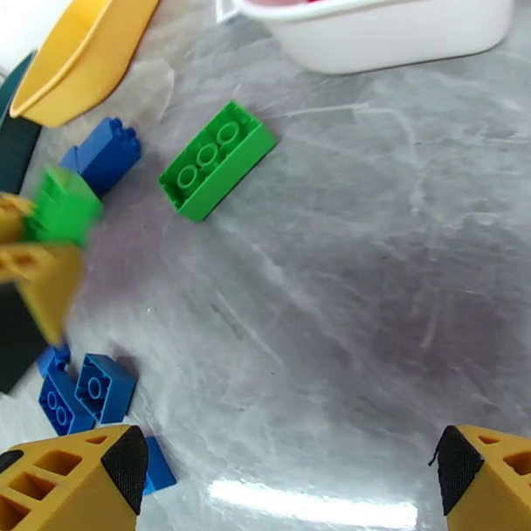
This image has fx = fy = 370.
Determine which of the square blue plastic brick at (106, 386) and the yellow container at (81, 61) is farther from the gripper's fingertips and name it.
yellow container
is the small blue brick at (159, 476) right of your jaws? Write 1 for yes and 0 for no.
0
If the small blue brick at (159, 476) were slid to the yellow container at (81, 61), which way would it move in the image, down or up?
up
